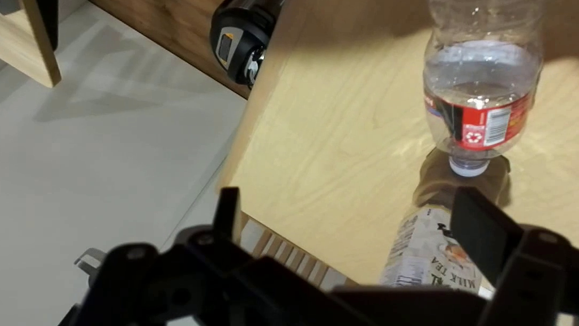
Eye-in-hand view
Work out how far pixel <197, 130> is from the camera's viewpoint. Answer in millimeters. 1658mm.
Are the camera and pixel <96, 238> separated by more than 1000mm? Yes.
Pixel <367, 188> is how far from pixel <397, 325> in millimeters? 394mm.
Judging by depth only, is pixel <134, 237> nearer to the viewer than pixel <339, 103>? No.
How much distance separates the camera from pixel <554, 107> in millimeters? 288mm.
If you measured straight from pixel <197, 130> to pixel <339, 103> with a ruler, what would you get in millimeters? 1355mm.
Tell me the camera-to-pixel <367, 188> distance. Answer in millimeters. 474mm.
